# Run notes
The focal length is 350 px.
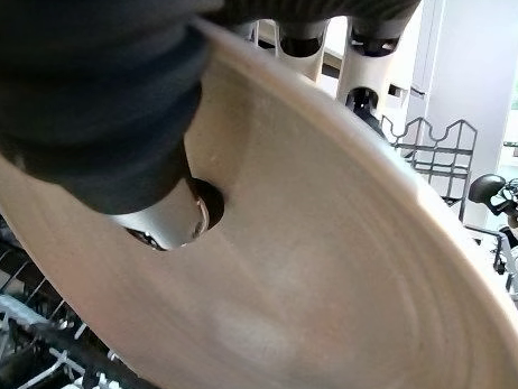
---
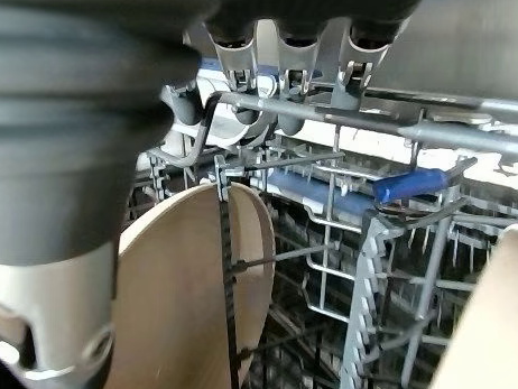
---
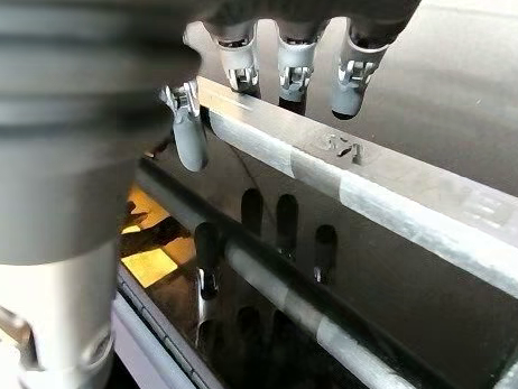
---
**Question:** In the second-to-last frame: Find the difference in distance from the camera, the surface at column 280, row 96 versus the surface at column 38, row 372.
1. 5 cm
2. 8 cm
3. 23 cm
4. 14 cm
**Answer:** 2. 8 cm

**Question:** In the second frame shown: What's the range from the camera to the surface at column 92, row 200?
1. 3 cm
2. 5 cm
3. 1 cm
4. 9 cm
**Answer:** 2. 5 cm

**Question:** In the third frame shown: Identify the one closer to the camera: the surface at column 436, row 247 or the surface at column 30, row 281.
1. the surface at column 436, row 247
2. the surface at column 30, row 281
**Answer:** 2. the surface at column 30, row 281

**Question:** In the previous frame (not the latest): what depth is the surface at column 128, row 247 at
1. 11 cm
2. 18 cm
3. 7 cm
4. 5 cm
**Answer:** 2. 18 cm

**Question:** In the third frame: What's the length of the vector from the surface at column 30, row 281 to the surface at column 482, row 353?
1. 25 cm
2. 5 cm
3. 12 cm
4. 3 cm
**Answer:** 3. 12 cm

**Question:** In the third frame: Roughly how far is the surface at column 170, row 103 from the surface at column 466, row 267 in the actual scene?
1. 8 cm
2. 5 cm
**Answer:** 1. 8 cm

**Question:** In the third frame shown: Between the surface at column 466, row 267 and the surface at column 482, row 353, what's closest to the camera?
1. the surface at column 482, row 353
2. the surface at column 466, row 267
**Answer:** 2. the surface at column 466, row 267

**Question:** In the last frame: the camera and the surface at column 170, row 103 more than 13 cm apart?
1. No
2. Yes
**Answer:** 1. No

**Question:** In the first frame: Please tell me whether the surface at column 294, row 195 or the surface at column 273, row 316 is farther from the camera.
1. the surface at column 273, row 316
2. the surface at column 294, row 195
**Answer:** 1. the surface at column 273, row 316

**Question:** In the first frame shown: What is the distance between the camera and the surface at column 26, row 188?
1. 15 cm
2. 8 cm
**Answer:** 1. 15 cm

